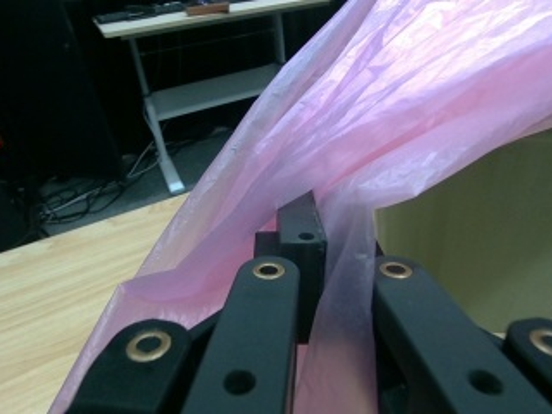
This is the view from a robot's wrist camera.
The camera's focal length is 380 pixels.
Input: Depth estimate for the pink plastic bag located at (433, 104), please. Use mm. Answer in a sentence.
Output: The distance from the camera to the pink plastic bag located at (433, 104) is 111 millimetres.
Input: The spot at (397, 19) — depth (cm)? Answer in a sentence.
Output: From the viewpoint of this photo, the spot at (397, 19) is 13.3 centimetres away.
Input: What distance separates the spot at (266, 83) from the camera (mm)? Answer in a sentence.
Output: The z-distance from the camera to the spot at (266, 83) is 2157 millimetres.
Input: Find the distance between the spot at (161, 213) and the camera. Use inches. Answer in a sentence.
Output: The z-distance from the camera to the spot at (161, 213) is 18.7 inches.
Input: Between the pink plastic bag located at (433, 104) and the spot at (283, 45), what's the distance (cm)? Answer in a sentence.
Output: Taking depth into account, the pink plastic bag located at (433, 104) and the spot at (283, 45) are 213.4 centimetres apart.
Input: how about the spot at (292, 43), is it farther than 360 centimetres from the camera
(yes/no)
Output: no
